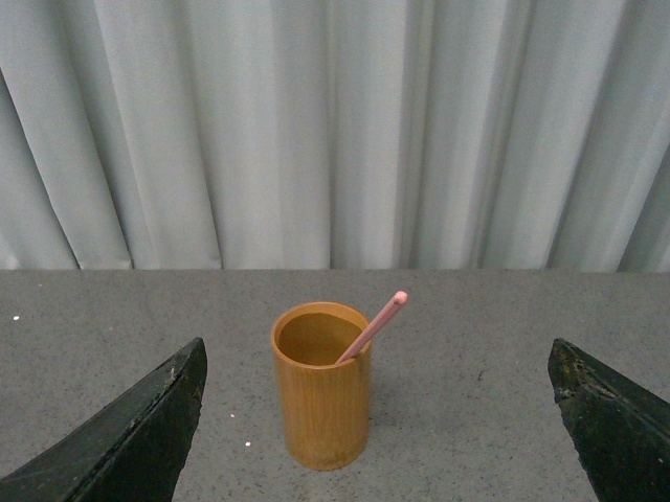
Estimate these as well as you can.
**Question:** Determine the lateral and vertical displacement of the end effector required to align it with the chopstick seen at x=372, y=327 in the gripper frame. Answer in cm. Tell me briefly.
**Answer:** Shift 1.6 cm right and 10.9 cm down.

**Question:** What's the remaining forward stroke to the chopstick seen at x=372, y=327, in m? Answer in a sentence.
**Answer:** Measured along the approach axis, the fingertips are short of the chopstick seen at x=372, y=327 by 0.139 m.

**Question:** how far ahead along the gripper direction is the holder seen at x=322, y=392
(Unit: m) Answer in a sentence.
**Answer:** Looking down the gripper's axis, the fingertips are behind the holder seen at x=322, y=392 by 0.149 m.

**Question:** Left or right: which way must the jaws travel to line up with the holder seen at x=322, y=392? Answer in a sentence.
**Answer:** To bring the tool in line with the holder seen at x=322, y=392, nudge it left.

